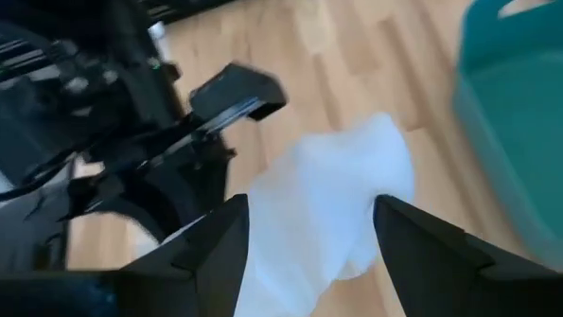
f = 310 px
pixel (438, 33) depth value:
16.3in.
pixel (434, 124) z distance from camera:
14.7in.
camera depth of pixel (461, 298):
2.4in.
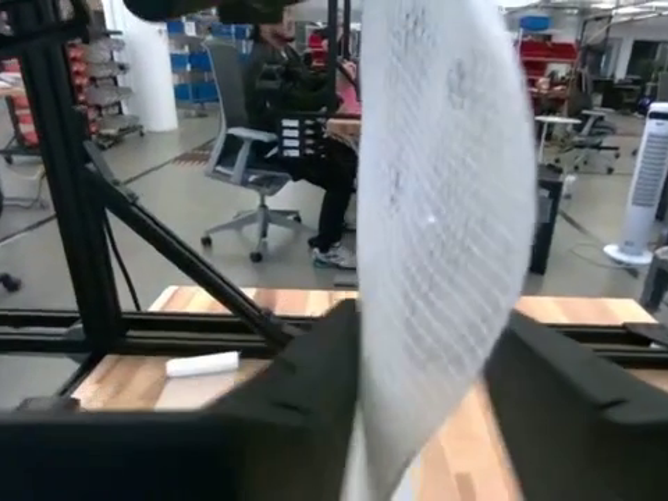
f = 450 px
pixel (127, 107) depth value:
201.2in.
pixel (187, 170) z distance from camera:
162.8in.
camera depth of pixel (145, 266):
93.4in.
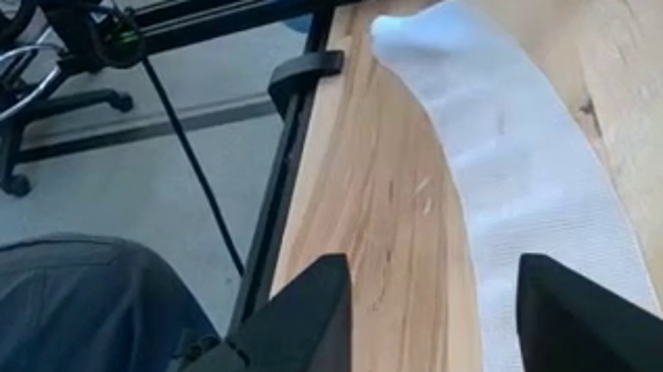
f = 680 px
pixel (429, 107) depth value:
17.1in.
pixel (212, 166) z distance from camera:
67.1in.
camera depth of pixel (203, 291):
54.9in.
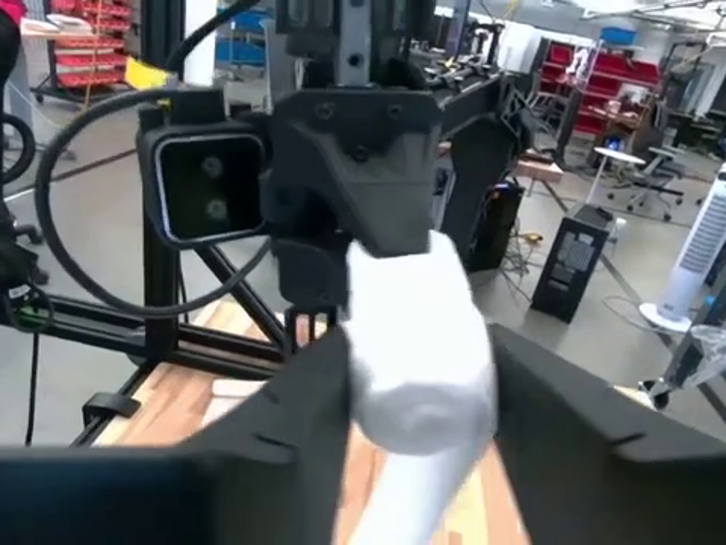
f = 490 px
pixel (357, 120) depth value:
6.6in.
pixel (469, 438) z distance from camera:
3.8in.
camera depth of pixel (516, 407):
3.4in.
